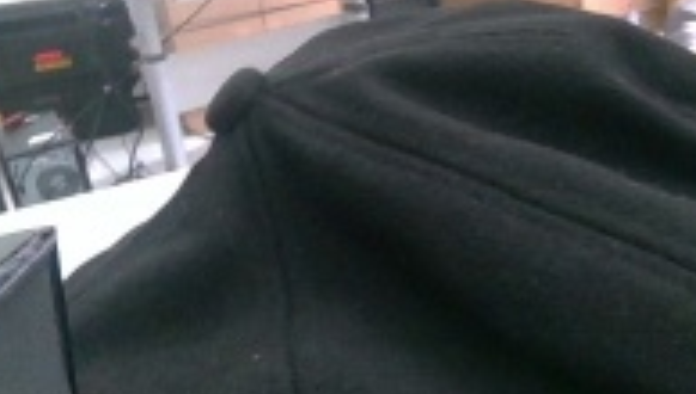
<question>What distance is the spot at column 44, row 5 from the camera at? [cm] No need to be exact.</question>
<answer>270 cm.</answer>
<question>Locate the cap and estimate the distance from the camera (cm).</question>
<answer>column 464, row 327, 15 cm</answer>
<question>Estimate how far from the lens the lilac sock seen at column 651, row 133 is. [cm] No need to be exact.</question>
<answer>Lilac sock not found.</answer>
